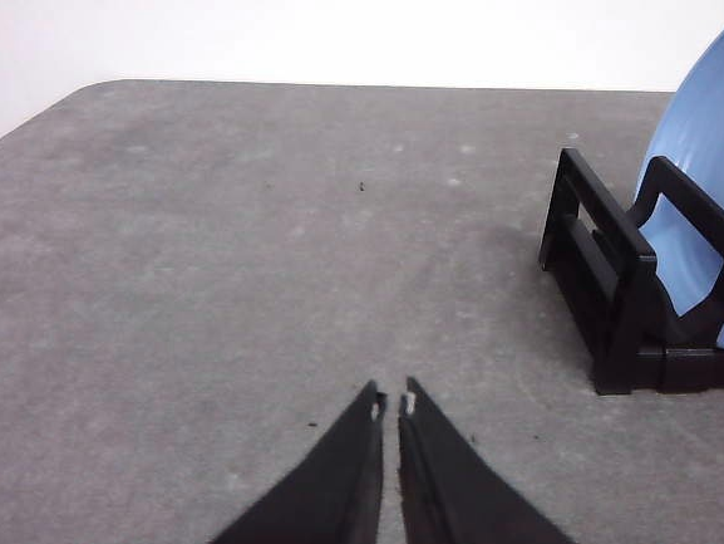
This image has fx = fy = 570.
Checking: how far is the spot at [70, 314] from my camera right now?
Somewhere near 0.335 m.
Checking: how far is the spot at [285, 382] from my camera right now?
Somewhere near 0.285 m.
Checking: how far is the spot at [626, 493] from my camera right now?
Somewhere near 0.229 m.
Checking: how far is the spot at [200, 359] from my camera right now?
Somewhere near 0.300 m.
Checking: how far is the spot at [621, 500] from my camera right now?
Somewhere near 0.226 m.
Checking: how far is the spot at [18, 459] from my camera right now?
Somewhere near 0.253 m.
